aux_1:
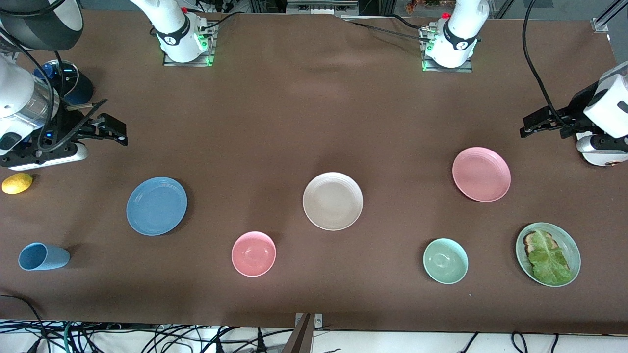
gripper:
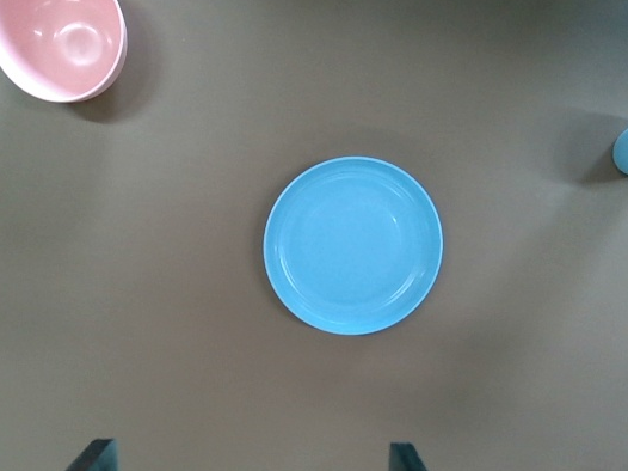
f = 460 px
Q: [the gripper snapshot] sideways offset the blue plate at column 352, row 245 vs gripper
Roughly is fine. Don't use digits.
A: nine centimetres right
